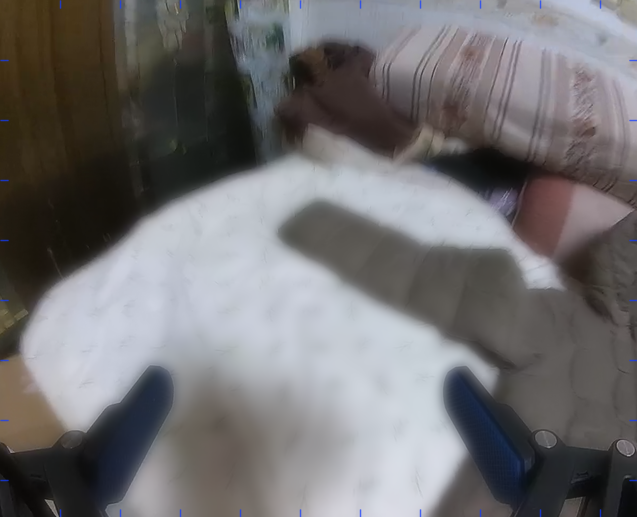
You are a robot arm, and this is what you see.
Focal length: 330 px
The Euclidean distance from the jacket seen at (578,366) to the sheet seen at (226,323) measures 44.1 cm.
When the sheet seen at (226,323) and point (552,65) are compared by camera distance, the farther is point (552,65).
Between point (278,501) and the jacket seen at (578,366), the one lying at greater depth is the jacket seen at (578,366).
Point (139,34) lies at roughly 59.7 cm from the camera.
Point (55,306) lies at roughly 33.8 cm from the camera.
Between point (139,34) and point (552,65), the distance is 100.5 cm.
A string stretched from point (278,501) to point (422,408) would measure 16.7 cm.
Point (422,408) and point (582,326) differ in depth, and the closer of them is point (422,408).
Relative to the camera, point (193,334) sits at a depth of 33.5 cm.
